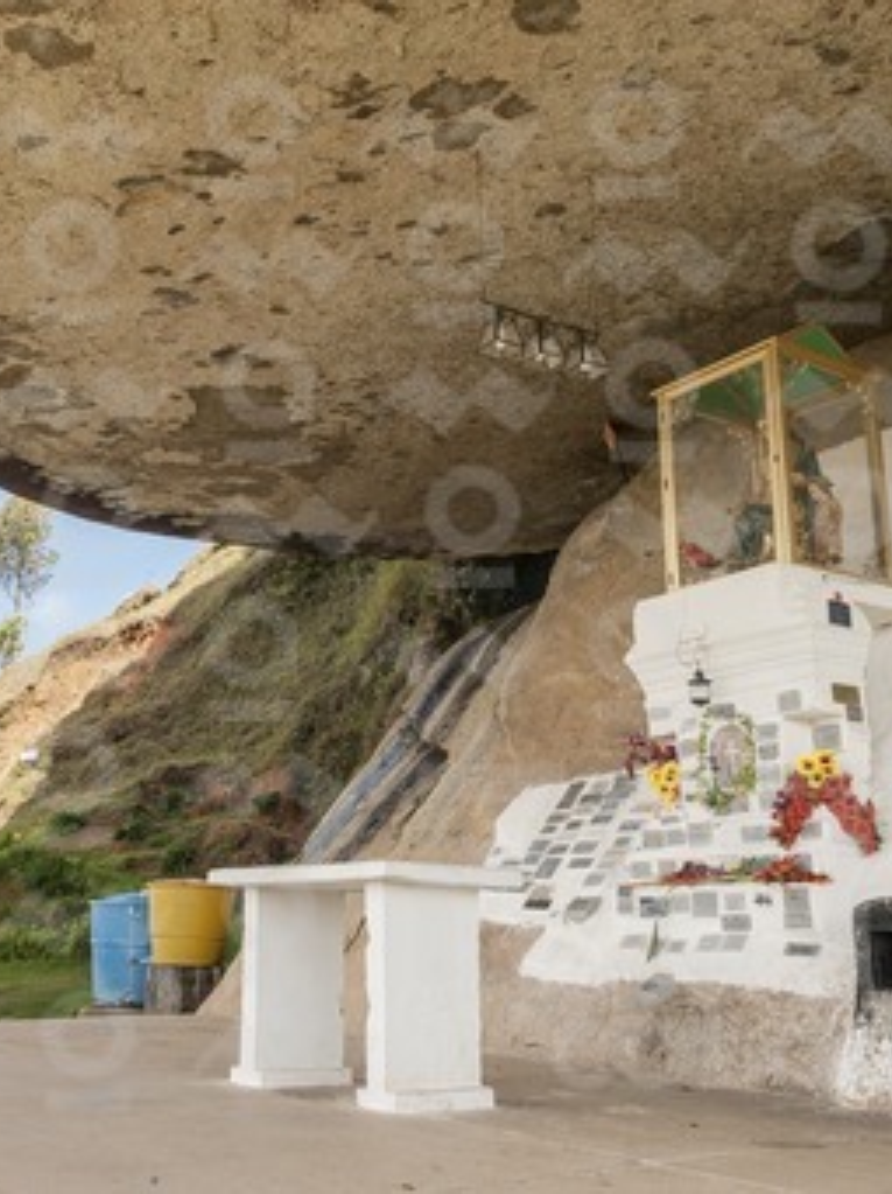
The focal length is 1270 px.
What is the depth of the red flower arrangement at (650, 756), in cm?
710.2
